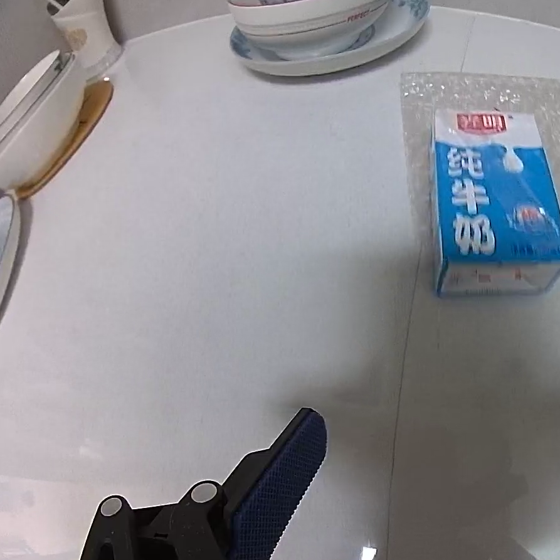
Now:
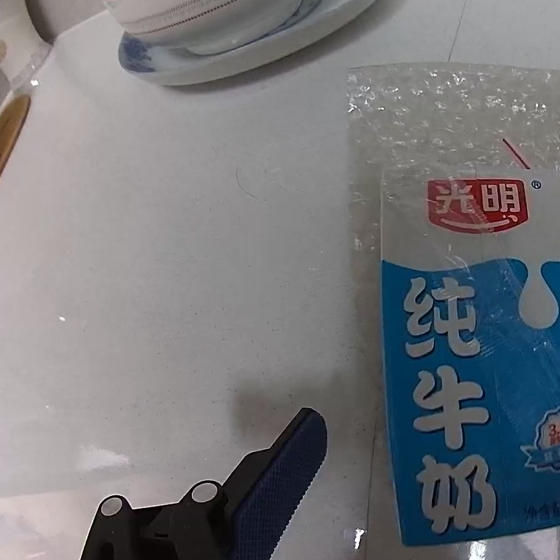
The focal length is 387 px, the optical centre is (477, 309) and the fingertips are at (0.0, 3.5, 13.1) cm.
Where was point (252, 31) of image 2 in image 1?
[328, 48]
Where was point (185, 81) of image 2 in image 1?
[280, 72]
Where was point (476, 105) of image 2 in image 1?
[478, 95]
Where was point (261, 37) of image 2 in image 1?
[335, 53]
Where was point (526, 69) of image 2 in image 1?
[508, 76]
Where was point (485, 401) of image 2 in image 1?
[487, 195]
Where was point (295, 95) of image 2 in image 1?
[363, 88]
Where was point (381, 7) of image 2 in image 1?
[415, 41]
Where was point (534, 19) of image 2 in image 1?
[514, 45]
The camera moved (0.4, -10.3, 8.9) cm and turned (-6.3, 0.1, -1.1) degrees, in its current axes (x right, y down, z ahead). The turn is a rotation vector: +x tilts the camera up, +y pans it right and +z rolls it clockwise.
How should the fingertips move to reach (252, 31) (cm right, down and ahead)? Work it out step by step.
Same point in image 1: (328, 48)
Lens distortion: too large to triangulate
Depth by eye: about 13.7 cm
Right of the camera: about -11.9 cm
Down from the camera: about -14.6 cm
From the fingertips = (right, down, depth) - fingertips = (-11.9, -14.6, 13.7) - (0.0, 3.5, 13.1) = (-11.9, -18.1, 0.6) cm
If I closed now, would that point be between the fingertips? no
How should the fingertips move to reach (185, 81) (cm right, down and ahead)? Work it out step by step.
Same point in image 1: (280, 72)
Lens distortion: too large to triangulate
Depth by eye: about 13.7 cm
Right of the camera: about -16.0 cm
Down from the camera: about -12.5 cm
From the fingertips = (right, down, depth) - fingertips = (-16.0, -12.5, 13.7) - (0.0, 3.5, 13.1) = (-16.0, -16.0, 0.6) cm
If I closed now, would that point be between the fingertips? no
